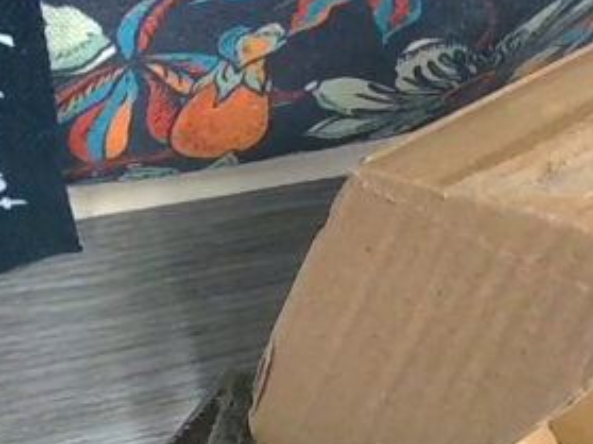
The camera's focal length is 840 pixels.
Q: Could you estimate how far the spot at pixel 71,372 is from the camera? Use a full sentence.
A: Relative to the camera, the spot at pixel 71,372 sits at a depth of 9.9 in.
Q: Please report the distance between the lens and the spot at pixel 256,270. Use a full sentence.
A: The spot at pixel 256,270 lies at roughly 11.0 in from the camera.
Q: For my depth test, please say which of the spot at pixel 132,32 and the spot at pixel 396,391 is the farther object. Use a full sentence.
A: Given the spot at pixel 132,32 and the spot at pixel 396,391, the farther one from the lens is the spot at pixel 132,32.
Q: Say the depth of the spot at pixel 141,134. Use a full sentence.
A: The spot at pixel 141,134 has a depth from the camera of 8.2 in.
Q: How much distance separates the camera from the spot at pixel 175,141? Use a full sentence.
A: The z-distance from the camera to the spot at pixel 175,141 is 8.6 in.
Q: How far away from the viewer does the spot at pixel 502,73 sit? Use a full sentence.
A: The distance between the lens and the spot at pixel 502,73 is 9.1 in.
